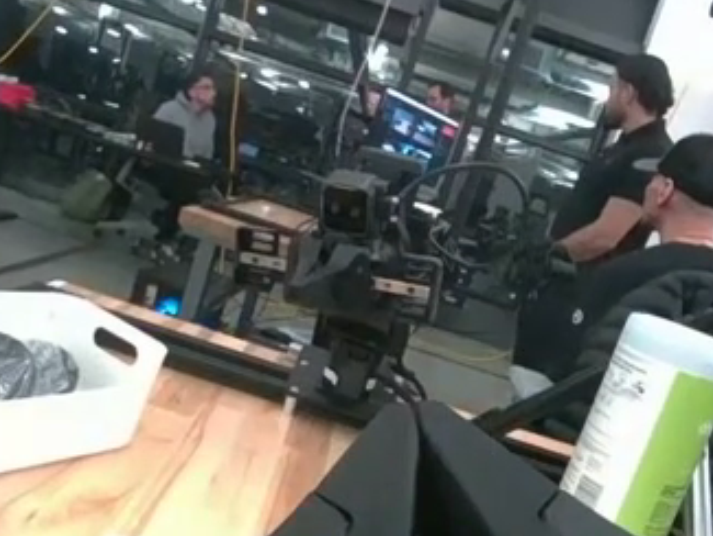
In this picture, how far from the camera is point (93, 471)? Reply in plain English. It's 51.6 centimeters away.
Depth reading at point (391, 354)? Reply in plain English. Roughly 78.1 centimeters.
As seen in the photo, which lies farther from the camera: point (321, 273) or point (369, 9)? Reply in plain English. Point (369, 9), by depth.
Estimate how far from the lens point (259, 20) is. Reply in plain English. About 424.5 centimeters.
Compared with point (696, 42), is point (637, 374) farther from the camera? No.
Distance, point (321, 273) to point (696, 42)? Reply in plain English. approx 376.6 centimeters
